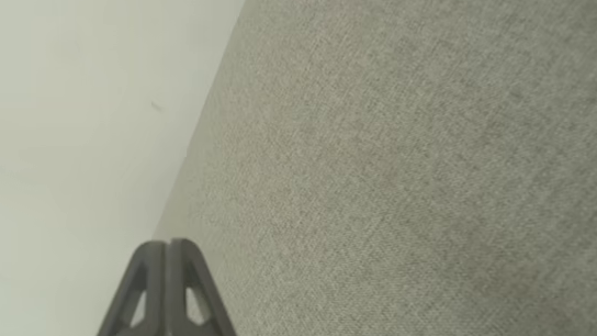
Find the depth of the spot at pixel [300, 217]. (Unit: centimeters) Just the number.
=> 25.5
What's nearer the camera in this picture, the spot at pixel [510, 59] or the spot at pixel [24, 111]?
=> spot at pixel [510, 59]
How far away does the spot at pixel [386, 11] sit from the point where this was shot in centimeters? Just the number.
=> 24.7
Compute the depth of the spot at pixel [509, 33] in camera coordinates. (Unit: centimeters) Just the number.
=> 18.2
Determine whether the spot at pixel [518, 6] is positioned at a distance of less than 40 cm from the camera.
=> yes
